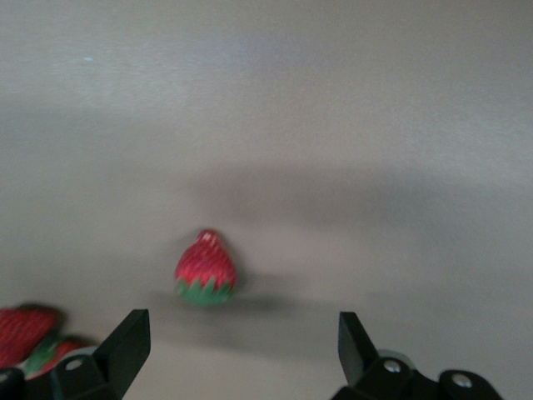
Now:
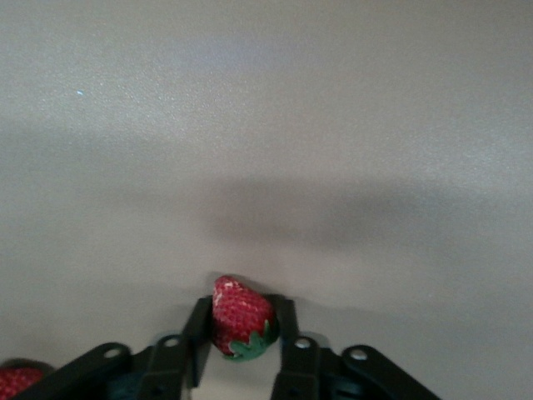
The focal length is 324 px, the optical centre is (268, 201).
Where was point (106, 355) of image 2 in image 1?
on the gripper
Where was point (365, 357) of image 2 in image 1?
on the gripper
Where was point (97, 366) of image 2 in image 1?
on the gripper
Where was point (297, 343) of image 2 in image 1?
on the gripper
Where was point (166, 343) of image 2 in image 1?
on the gripper
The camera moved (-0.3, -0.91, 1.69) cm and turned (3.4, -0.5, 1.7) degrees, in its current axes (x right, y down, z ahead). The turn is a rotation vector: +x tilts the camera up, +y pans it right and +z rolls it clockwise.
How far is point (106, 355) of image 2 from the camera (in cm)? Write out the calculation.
Same point in image 1: it moves with the camera, so can't triangulate
Depth by eye ≈ 10.8 cm
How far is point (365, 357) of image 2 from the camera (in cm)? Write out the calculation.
Same point in image 1: it moves with the camera, so can't triangulate
Depth by eye ≈ 10.6 cm
